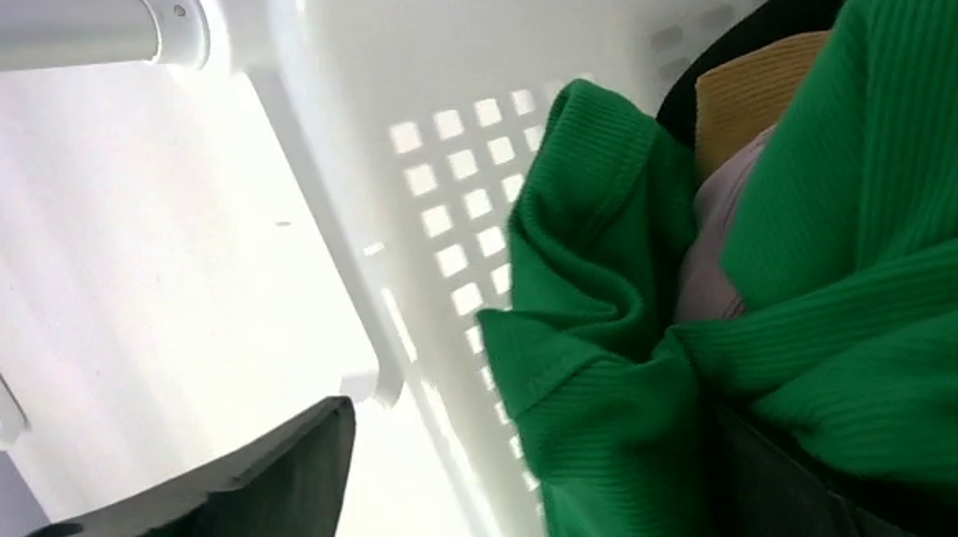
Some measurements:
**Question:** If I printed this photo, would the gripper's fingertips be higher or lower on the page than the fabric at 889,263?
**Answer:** lower

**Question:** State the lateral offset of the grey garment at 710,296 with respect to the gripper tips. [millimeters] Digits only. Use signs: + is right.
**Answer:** 33

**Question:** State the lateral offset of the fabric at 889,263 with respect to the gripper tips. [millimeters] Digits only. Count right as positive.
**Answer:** 50

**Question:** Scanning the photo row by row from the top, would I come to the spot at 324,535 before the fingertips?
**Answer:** no

